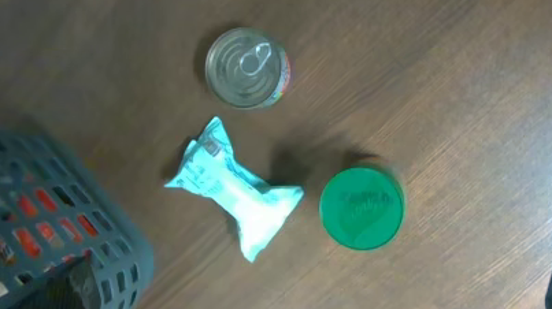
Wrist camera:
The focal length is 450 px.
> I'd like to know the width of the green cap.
6.4 centimeters
